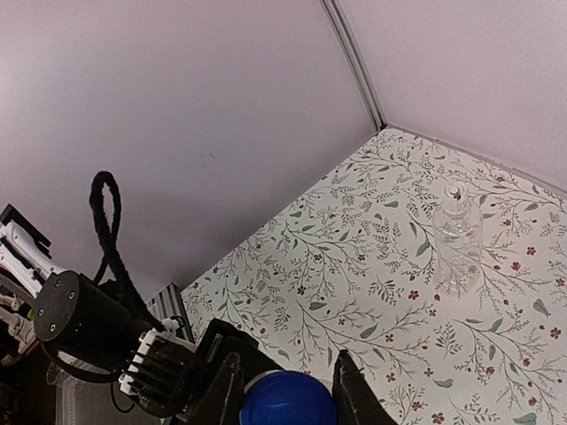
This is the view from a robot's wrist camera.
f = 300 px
(1) What is the true 3D distance from the blue cap near (x=288, y=403) to point (x=231, y=245) (cm)?
Solution: 72.3 centimetres
(2) Report the depth value at point (x=120, y=140). Answer in cm.
Solution: 55.5 centimetres
(3) need distance point (x=400, y=156) to point (x=476, y=337)
Answer in cm.
Solution: 45.9 centimetres
(4) I'd like the distance from the camera to point (x=231, y=245). Answer in cm.
Solution: 78.6 centimetres
(5) Give me the range from the camera to point (x=400, y=156). Answer in cm.
Solution: 67.9 centimetres
(6) From the camera, how far is the blue cap near (x=288, y=403) (cm)?
Solution: 7.7 centimetres
(7) Going by depth from the camera, is point (x=476, y=337) the nearer one relative to point (x=514, y=107)? (Y/N)
Solution: Y
(8) How far is point (x=351, y=338) from where the picture was taken (cm)?
Solution: 44.0 centimetres
